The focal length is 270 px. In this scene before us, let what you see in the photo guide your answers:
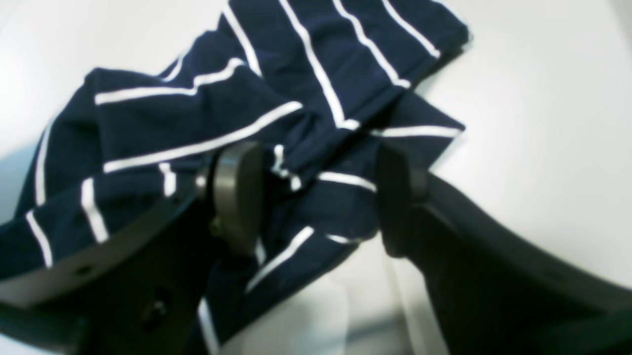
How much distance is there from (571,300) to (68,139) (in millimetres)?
194

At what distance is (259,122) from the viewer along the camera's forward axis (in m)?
0.119

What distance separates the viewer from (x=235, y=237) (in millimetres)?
89

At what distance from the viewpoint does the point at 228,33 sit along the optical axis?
137mm

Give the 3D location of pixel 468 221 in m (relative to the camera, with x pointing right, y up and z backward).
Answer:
(0.037, -0.011, -0.065)

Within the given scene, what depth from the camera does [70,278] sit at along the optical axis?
49 millimetres

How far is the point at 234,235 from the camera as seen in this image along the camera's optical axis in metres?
0.088

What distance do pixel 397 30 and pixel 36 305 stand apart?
159 millimetres

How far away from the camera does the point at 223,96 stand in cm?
12.2

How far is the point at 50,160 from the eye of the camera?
13.4cm

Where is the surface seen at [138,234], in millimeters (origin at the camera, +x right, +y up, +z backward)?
(-42, -13, -64)

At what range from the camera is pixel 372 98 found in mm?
114

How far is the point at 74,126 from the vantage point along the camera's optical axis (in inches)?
5.28

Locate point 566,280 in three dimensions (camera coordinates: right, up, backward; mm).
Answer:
(45, -18, -48)
